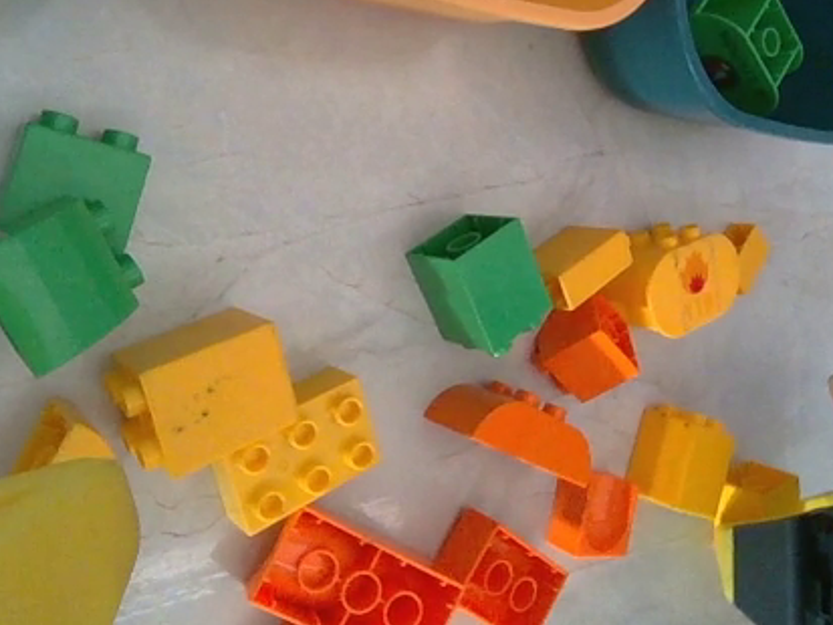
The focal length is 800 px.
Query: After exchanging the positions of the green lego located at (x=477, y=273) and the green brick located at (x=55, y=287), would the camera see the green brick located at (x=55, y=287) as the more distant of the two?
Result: yes
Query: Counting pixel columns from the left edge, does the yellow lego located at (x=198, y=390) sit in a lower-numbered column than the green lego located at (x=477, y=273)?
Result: yes
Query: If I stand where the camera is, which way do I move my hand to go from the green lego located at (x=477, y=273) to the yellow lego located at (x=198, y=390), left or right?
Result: left
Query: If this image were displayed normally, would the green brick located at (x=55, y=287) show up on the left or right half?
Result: left
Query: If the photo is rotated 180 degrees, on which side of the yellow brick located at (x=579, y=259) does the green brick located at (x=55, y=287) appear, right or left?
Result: right
